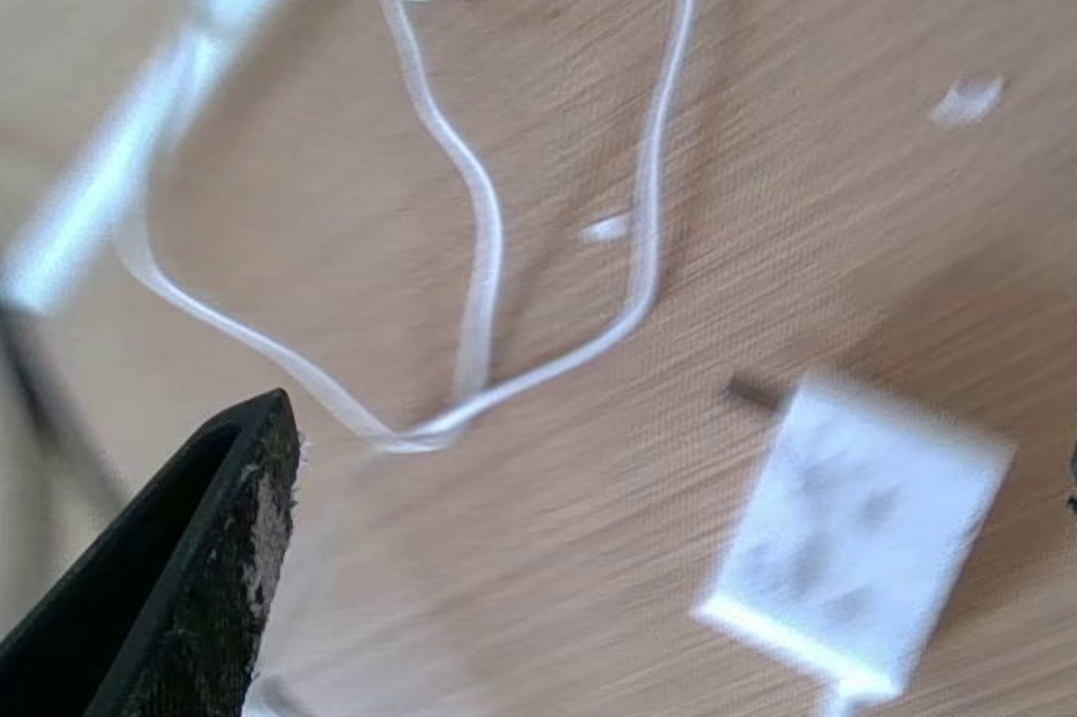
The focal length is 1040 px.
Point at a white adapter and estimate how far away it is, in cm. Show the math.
Location: (880, 476)
Endpoints: (752, 492), (954, 582)
Apparent size = sqrt((954 - 752)**2 + (582 - 492)**2) = 221 px
Physical size ~ 4.2 cm
Distance = focal length * physical size / apparent size = 1040 * 4.2 / 221 = 19.8 cm
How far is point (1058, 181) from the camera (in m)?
0.229
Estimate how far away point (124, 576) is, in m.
0.087
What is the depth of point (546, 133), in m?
0.271
